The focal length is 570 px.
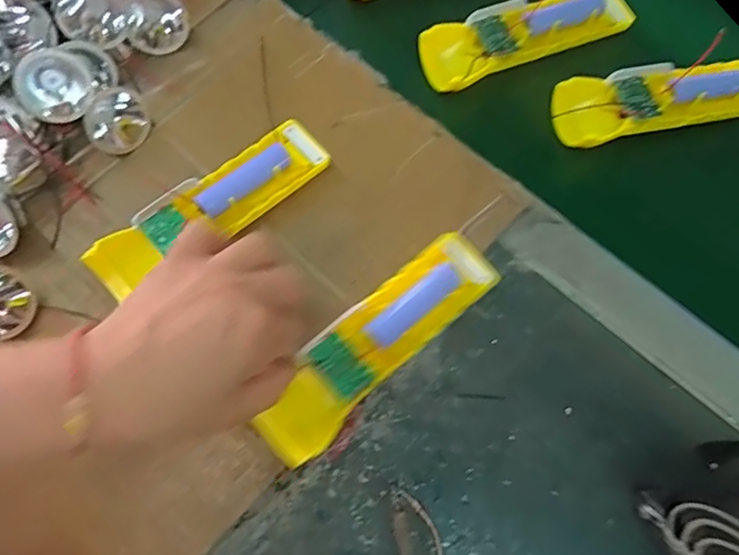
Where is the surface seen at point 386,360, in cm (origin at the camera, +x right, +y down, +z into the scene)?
(0.9, 4.6, 31.9)

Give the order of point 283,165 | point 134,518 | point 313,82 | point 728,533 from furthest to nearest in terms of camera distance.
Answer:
1. point 313,82
2. point 283,165
3. point 134,518
4. point 728,533

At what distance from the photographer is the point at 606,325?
1.176ft

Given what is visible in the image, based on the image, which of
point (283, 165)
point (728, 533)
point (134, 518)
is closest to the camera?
point (728, 533)

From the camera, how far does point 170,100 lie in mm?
414

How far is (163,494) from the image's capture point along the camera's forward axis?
0.33 m

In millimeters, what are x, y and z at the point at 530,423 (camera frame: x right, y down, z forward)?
(97, 88, 344)

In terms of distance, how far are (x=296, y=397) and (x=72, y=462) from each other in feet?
0.45

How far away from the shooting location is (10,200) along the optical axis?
369mm

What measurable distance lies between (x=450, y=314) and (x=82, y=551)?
0.25 meters

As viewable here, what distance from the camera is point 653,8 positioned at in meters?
0.57

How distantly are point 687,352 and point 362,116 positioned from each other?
26.2 cm

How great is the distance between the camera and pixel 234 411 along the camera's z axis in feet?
0.87

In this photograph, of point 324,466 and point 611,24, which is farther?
point 611,24

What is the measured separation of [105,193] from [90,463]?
0.584 feet

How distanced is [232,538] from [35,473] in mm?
118

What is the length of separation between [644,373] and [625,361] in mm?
12

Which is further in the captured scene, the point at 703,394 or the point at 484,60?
the point at 484,60

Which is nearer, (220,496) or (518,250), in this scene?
(220,496)

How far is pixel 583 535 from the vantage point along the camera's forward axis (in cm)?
32.3

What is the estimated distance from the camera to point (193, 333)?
244mm

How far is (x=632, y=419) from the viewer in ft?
1.11

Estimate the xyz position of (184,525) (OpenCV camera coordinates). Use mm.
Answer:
(-105, 141, 325)
